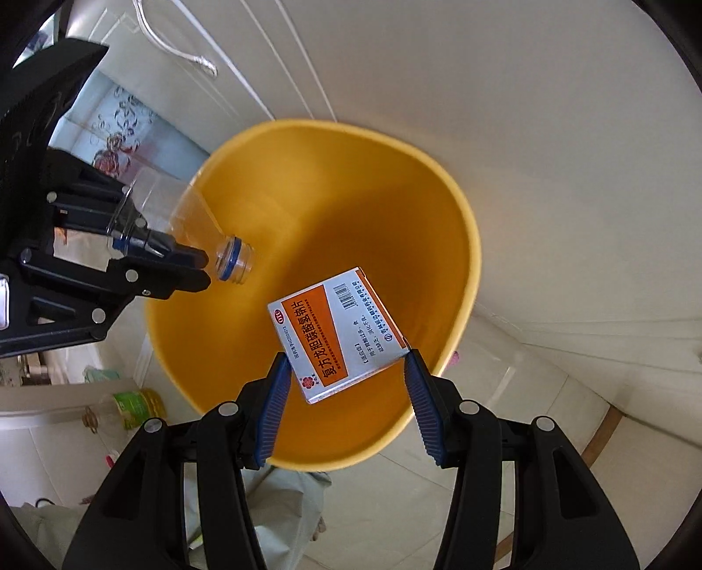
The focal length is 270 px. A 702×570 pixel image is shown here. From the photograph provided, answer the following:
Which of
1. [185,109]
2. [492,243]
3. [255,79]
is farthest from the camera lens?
[185,109]

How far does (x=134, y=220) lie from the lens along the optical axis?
109mm

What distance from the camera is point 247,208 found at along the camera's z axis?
0.756 feet

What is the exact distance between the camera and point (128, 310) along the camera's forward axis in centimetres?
75.7

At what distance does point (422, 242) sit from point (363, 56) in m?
0.165

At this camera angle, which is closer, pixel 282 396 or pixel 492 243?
pixel 282 396

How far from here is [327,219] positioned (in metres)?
0.306

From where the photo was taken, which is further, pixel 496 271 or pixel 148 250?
pixel 496 271

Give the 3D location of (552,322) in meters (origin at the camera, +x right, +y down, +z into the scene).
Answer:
(0.241, 0.042, 0.255)

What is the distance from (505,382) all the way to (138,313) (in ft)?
3.810

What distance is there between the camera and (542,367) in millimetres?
491

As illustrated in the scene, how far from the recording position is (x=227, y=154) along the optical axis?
17.4cm

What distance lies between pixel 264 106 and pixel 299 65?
9.3cm

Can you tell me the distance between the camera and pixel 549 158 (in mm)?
80

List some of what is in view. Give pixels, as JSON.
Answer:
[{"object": "green-labelled bottle", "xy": [127, 408]}]

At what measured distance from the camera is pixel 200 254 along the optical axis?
0.451ft

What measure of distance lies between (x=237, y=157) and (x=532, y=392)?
0.697m

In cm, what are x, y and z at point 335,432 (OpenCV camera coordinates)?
(-1.0, 9.5, 15.9)
